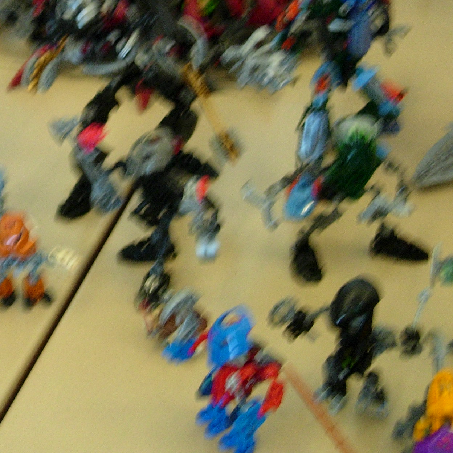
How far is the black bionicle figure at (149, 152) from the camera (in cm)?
98.5
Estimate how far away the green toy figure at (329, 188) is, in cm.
95.3
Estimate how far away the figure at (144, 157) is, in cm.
98.5
